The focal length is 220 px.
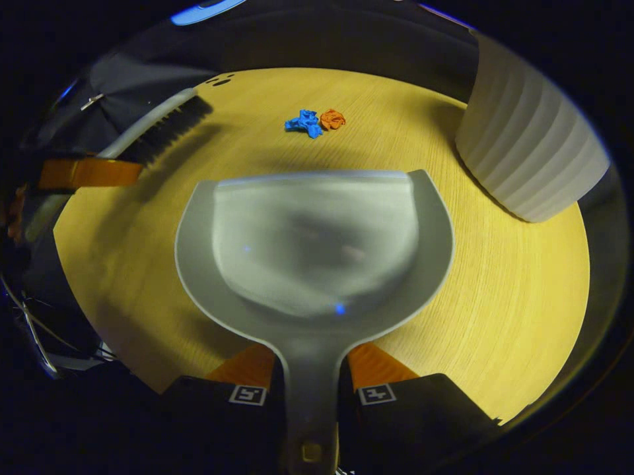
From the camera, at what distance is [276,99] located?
28.2cm

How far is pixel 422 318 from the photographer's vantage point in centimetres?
14.0

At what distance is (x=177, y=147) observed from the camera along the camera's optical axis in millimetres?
245

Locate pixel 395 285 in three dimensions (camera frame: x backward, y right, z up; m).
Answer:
(-0.148, 0.059, -0.041)

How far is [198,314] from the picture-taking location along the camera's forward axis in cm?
14.8

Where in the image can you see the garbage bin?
(530, 158)

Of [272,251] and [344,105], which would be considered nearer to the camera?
[272,251]

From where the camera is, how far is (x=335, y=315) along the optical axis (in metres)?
0.143

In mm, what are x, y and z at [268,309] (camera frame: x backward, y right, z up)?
(-146, -36, -61)

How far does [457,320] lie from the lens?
0.135 meters

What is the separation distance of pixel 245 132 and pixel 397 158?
7.88 inches

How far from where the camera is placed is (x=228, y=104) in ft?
0.956

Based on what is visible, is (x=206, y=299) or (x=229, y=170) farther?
(x=229, y=170)

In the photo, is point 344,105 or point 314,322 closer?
point 314,322

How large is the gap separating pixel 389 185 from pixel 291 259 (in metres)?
0.114

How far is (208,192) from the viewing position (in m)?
0.173

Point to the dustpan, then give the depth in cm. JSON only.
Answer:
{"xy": [316, 244], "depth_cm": 16.8}

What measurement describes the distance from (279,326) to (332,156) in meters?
0.194

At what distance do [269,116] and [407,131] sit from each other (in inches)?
7.70
